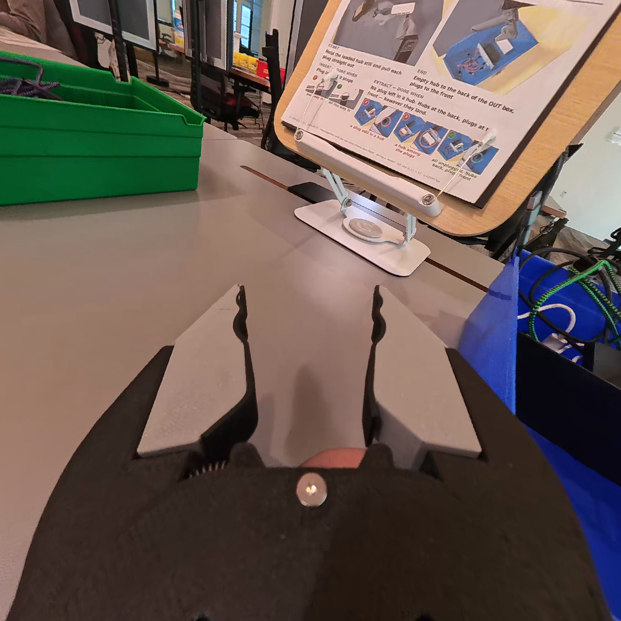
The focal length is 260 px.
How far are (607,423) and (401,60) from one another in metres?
0.415

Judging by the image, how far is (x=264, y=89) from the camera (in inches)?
92.36

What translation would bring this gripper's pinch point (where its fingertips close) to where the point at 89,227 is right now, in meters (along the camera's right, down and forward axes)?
(-0.244, -0.077, 0.135)

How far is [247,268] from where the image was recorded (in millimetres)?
309

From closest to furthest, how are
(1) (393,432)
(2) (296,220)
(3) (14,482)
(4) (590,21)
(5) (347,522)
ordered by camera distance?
(5) (347,522) < (1) (393,432) < (3) (14,482) < (4) (590,21) < (2) (296,220)

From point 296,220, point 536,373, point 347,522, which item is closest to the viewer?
point 347,522

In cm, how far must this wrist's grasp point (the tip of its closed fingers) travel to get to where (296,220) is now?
32.1

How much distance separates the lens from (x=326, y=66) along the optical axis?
34.6cm

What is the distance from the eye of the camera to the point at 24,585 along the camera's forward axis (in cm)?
4.2

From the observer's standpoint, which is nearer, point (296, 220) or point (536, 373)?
point (536, 373)

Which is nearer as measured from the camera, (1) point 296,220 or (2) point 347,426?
(2) point 347,426

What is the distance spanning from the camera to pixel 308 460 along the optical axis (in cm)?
17.4

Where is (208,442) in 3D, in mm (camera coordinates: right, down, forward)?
(-24, 32, 62)

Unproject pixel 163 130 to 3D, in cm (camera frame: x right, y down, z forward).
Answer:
(-18.7, -22.8, 33.1)

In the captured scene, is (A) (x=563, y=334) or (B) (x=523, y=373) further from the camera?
(A) (x=563, y=334)

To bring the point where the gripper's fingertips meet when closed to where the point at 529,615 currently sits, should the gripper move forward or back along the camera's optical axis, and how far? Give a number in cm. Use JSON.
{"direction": "back", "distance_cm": 11.6}

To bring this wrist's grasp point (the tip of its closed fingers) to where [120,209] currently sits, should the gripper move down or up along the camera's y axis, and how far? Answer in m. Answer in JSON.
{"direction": "up", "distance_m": 0.112}

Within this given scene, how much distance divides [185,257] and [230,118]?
9.571 ft

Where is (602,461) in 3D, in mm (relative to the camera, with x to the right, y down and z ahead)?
(244, 126, 218)

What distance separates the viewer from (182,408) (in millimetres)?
69

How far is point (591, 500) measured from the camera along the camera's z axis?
0.205m

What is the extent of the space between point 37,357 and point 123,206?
23.6 centimetres

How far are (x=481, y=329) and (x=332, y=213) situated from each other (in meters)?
0.343

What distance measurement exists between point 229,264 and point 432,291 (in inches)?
11.34

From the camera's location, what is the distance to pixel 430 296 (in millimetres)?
372

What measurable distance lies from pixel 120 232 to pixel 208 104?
2.943m

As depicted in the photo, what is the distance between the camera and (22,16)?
1.097 m
